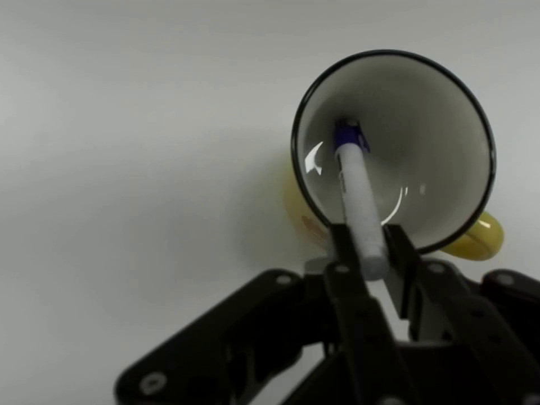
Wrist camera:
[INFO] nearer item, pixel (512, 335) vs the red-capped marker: Not in frame.
